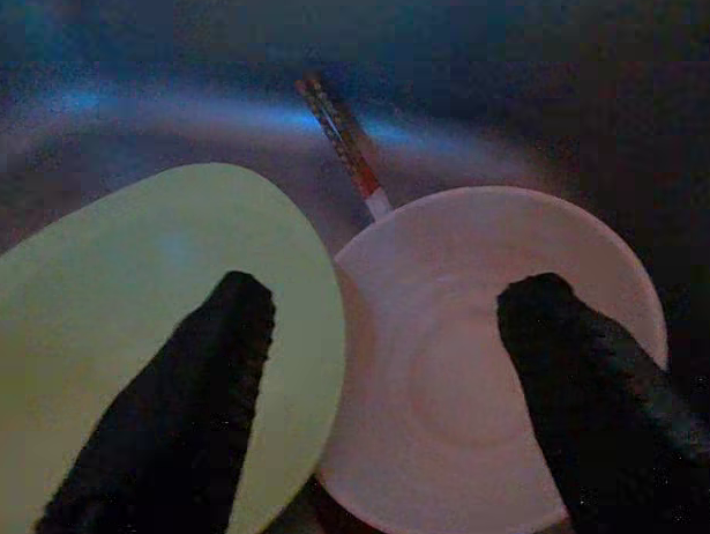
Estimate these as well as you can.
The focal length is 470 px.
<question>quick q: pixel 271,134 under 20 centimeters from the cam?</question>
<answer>no</answer>
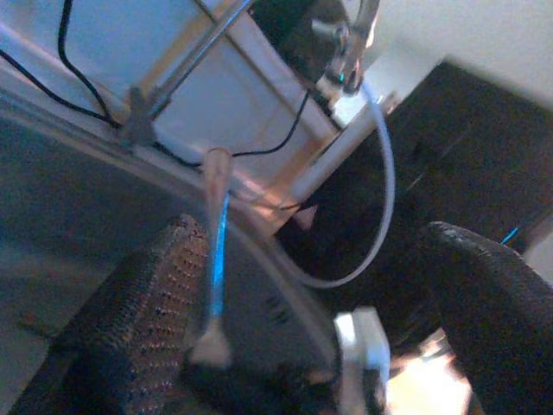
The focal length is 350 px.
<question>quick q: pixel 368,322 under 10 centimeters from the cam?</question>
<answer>no</answer>
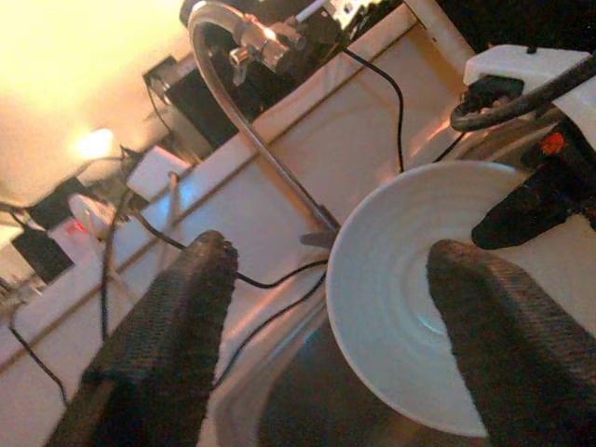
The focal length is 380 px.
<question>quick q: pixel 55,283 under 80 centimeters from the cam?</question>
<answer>yes</answer>
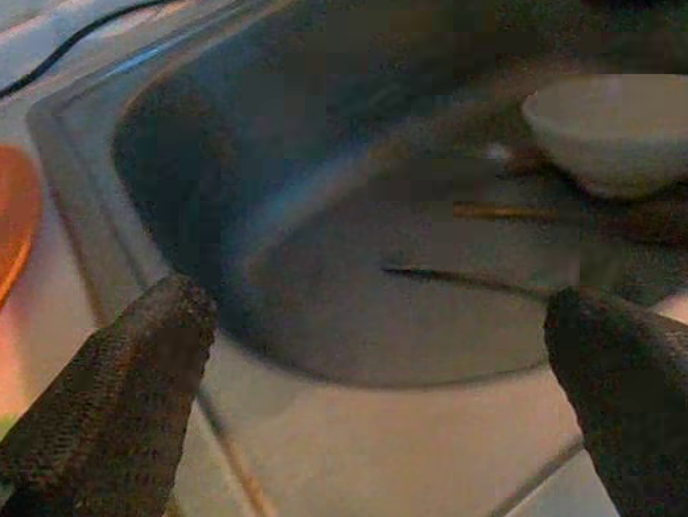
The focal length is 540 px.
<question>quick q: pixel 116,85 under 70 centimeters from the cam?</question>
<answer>yes</answer>
